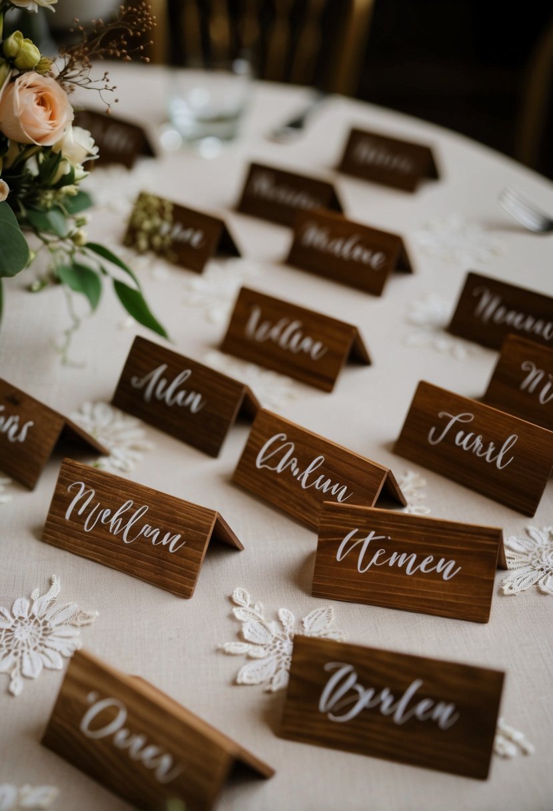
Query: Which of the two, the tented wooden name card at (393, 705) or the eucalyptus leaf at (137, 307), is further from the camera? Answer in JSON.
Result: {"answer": "eucalyptus leaf"}
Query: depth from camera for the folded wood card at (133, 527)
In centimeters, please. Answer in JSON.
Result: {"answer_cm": 54.4}
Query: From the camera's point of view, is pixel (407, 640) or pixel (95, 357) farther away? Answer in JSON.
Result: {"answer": "pixel (95, 357)"}
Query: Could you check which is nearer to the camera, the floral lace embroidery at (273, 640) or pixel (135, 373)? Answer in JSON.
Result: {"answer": "floral lace embroidery at (273, 640)"}
